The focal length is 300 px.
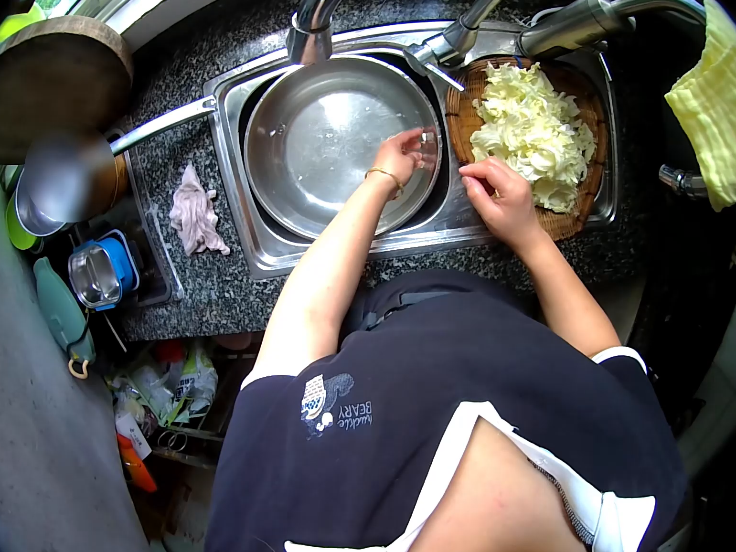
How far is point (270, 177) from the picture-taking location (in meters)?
0.491

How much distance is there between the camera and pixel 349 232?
1.148ft

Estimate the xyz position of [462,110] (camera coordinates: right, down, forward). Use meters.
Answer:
(0.140, -0.250, 0.376)

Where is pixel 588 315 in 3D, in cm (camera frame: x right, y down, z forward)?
(27.5, 4.6, 29.0)

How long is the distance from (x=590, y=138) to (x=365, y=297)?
1.559 ft

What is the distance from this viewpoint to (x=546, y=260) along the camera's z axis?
299 millimetres

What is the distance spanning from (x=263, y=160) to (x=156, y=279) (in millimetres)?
345

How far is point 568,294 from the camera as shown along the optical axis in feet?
0.972

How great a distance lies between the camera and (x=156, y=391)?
35.47 inches

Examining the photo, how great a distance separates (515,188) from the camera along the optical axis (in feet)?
0.896

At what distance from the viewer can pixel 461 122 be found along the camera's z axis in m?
0.383

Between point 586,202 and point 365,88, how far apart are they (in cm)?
42.1

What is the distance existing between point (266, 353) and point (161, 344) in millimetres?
1112

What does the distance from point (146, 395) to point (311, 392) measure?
1.148 m

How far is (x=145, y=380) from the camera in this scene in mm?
876

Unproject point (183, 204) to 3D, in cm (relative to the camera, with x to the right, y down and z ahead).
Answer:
(-31.4, -12.6, 42.2)

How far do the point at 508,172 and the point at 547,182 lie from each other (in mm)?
168

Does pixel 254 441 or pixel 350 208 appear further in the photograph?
pixel 350 208

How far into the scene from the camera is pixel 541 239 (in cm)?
30.2
